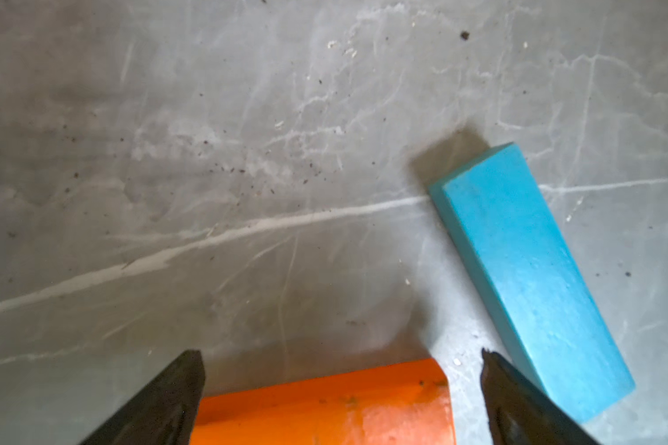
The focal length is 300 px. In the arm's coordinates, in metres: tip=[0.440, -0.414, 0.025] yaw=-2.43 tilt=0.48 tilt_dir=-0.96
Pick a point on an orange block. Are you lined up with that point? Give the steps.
Orange block: pixel (321, 417)
Spot straight below the gripper: (333, 346)
Gap right in the image ≈ -0.004 m
Gap up in the image ≈ -0.016 m
Image right, in the arm's axes = (cos(yaw), sin(yaw)) = (cos(-2.43), sin(-2.43)) = (-0.757, -0.653)
Image up, in the arm's axes = (-sin(yaw), cos(yaw)) = (0.653, -0.757)
Move = gap right × image right + gap up × image up = -0.004 × (-0.757, -0.653) + (-0.016) × (0.653, -0.757) = (-0.007, 0.015) m
New position = tip + move = (0.440, -0.414) + (-0.007, 0.015) = (0.433, -0.399) m
Distance to move = √((-0.007)² + 0.015²) = 0.017 m
Lined up (within 0.02 m)? 0.017 < 0.02, so yes
